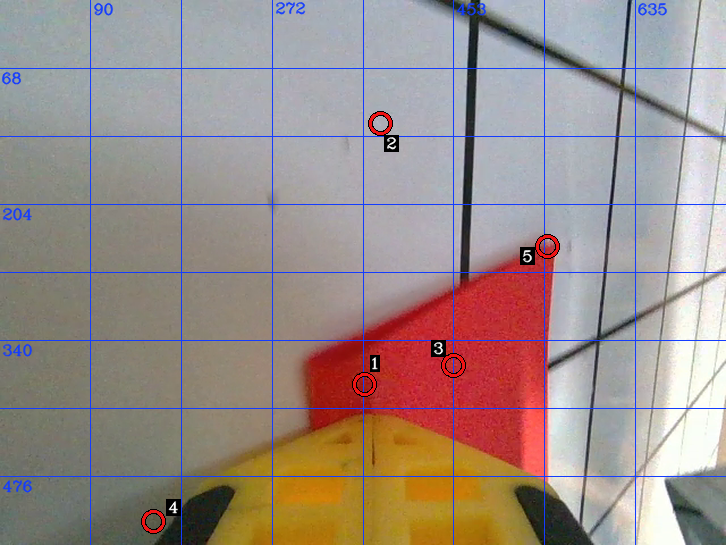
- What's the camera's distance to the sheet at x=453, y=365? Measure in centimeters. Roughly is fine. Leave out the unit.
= 11
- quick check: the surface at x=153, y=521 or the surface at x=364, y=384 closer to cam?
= surface at x=153, y=521
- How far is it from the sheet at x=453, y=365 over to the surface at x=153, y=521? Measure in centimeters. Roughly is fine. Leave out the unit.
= 7
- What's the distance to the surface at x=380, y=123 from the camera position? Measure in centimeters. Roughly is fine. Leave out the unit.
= 9
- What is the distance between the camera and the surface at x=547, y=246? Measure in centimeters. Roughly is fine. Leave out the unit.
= 14
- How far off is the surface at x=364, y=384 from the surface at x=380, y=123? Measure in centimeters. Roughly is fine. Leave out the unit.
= 5
